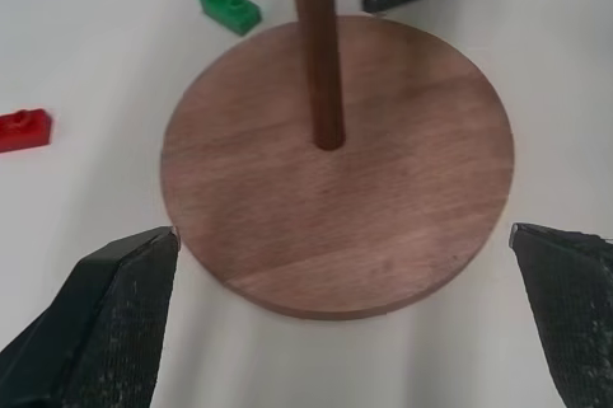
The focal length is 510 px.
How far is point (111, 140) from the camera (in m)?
0.233
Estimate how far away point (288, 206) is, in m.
0.192
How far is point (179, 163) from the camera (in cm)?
20.8
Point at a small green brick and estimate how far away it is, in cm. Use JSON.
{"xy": [232, 8], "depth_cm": 25.0}
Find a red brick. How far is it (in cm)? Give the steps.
Position in the image: (14, 129)
Endpoints: (11, 114), (17, 150)
Apparent size = √((17 - 11)² + (150 - 114)²) = 36 px
Physical size ≈ 1.7 cm
Depth = focal length · physical size / apparent size = 510 · 1.7 / 36 = 24.1 cm
